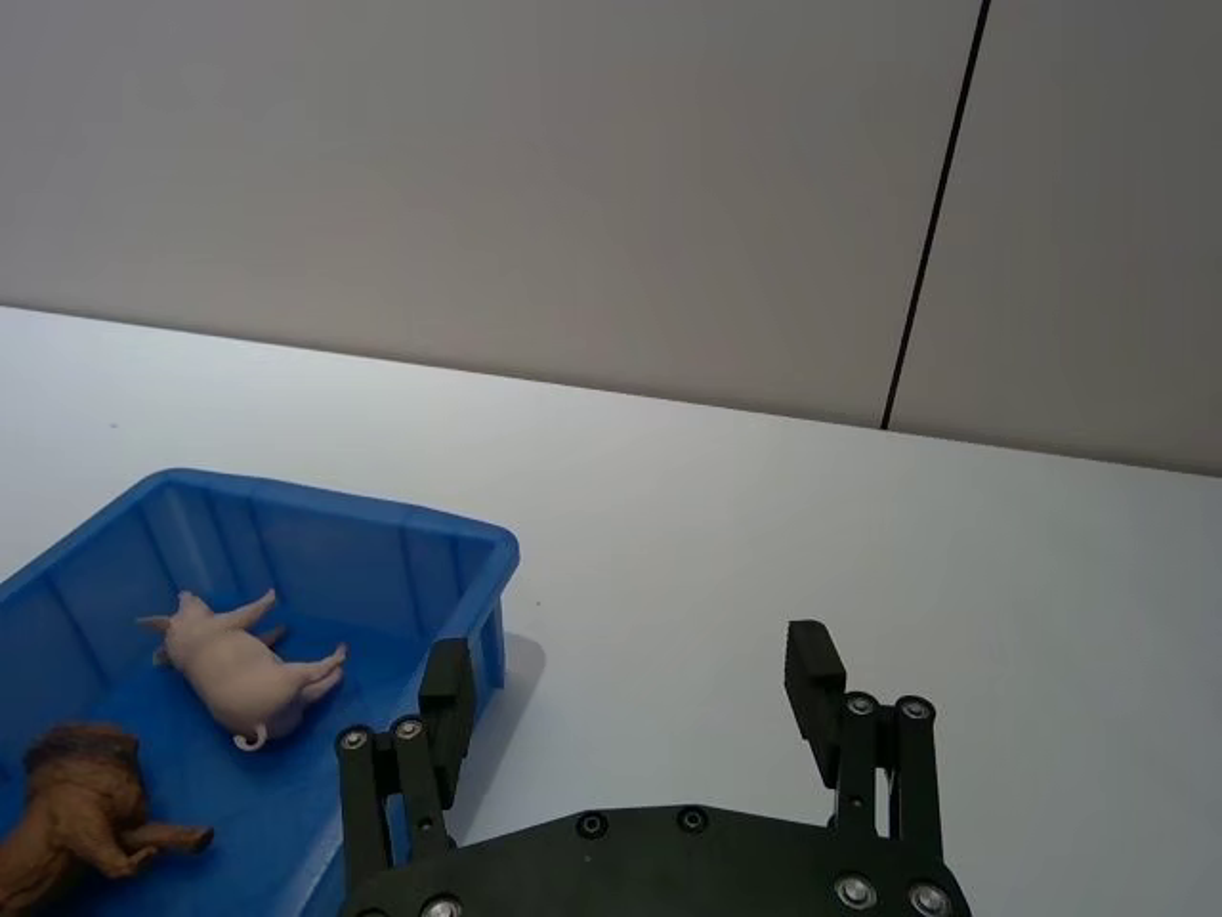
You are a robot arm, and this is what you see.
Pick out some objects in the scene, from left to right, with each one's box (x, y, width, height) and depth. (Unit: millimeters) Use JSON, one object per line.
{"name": "blue plastic bin", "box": [0, 470, 517, 447], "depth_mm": 329}
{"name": "brown toy lion", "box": [0, 724, 212, 193], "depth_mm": 249}
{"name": "pink toy pig", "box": [137, 590, 211, 161], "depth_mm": 289}

